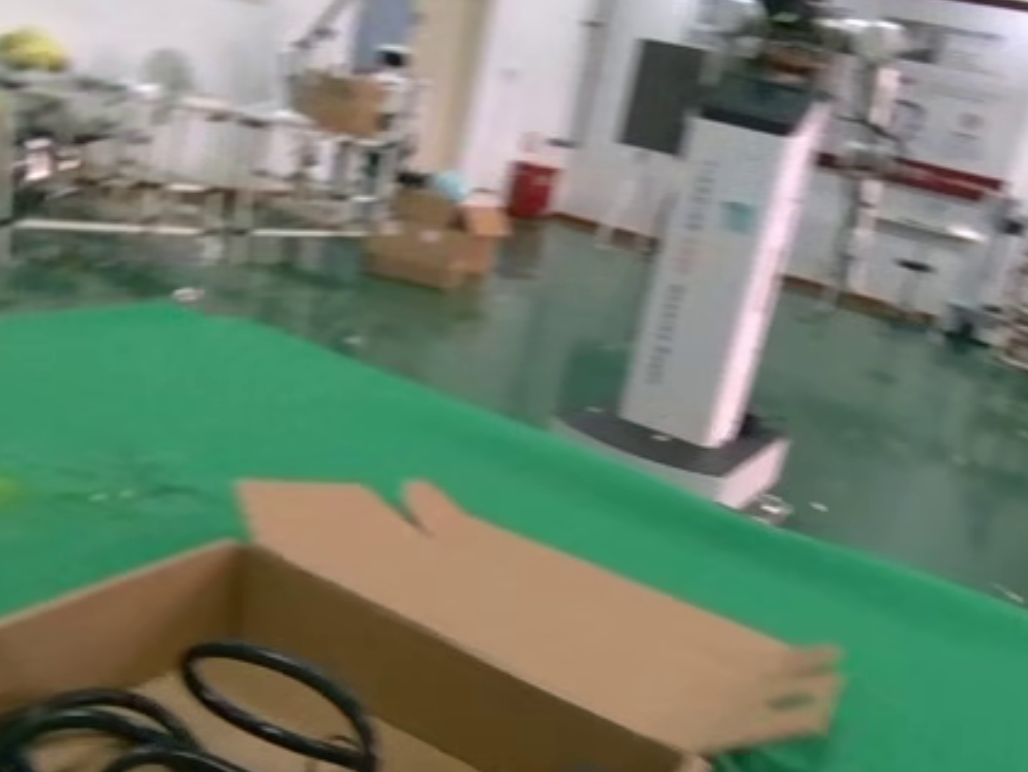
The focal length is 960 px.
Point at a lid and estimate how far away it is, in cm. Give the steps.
Location: (651, 661)
Edges: (240, 490), (825, 726)
Size in pixels = sqrt((825 - 240)^2 + (726 - 490)^2) = 631 px
Physical size ≈ 31.4 cm
Depth = focal length * physical size / size in pixels = 960 * 31.4 / 631 = 47.8 cm
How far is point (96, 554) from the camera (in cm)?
51.3
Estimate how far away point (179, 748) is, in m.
0.326
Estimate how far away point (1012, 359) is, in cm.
606.2
